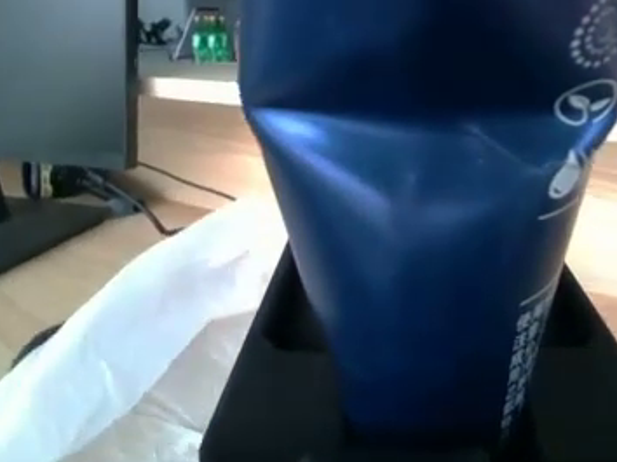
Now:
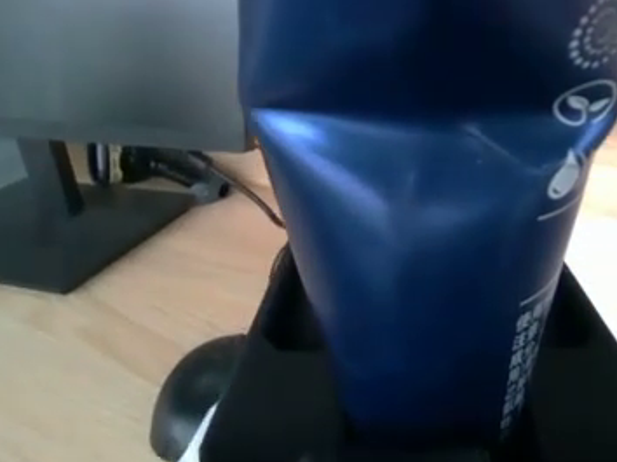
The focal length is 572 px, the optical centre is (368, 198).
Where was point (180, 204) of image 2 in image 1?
[96, 216]
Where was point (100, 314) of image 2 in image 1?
out of view
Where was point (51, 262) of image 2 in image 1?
out of view
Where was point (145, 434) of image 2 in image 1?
hidden
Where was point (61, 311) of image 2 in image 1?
out of view
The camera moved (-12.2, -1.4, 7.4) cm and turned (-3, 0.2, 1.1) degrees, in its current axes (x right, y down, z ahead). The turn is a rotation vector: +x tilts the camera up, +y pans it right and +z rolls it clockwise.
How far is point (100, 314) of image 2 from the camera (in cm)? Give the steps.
Match in image 1: out of view, so can't triangulate
Depth by eye ≈ 41.4 cm
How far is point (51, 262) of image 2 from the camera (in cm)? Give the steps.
Match in image 1: out of view, so can't triangulate
Depth by eye ≈ 46.9 cm
